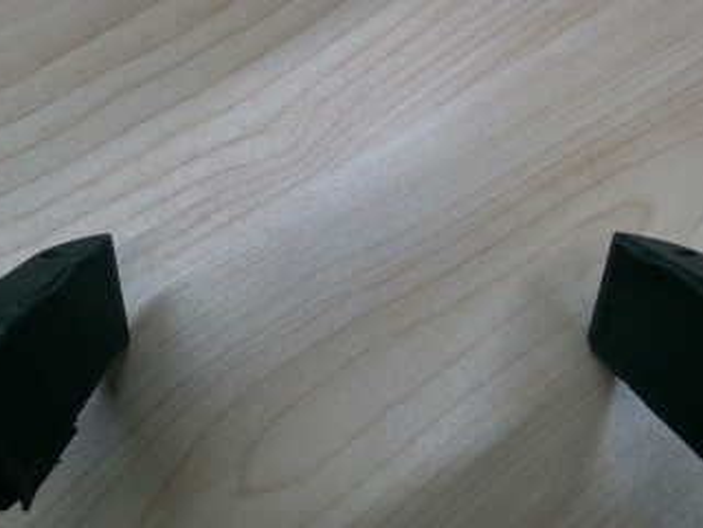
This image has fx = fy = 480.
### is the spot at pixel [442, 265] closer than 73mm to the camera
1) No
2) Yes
1

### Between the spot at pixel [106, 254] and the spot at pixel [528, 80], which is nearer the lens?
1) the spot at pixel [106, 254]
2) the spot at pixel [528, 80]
1

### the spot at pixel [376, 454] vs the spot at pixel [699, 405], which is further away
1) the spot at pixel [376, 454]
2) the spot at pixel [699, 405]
1

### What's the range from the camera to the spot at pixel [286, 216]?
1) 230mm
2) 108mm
2

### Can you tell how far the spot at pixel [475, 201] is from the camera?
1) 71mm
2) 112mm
2

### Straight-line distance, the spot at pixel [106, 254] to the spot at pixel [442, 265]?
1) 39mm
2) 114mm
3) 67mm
3

